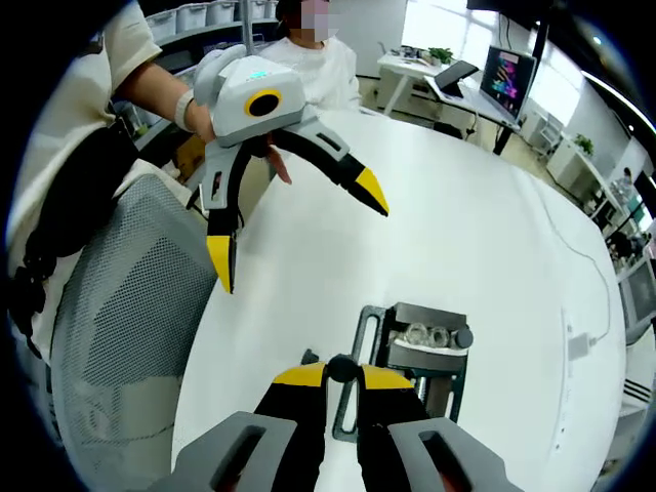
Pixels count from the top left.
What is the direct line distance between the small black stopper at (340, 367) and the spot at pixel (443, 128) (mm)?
Roughly 2147 millimetres in a straight line.
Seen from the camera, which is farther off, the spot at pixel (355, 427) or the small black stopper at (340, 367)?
Probably the spot at pixel (355, 427).
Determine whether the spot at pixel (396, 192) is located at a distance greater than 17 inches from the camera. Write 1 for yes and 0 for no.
0
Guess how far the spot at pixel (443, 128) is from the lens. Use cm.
Close to 155.8 centimetres.
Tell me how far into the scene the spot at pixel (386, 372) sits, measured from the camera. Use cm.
Roughly 9.5 centimetres from the viewpoint.
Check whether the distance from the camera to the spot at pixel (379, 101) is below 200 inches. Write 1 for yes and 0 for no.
1
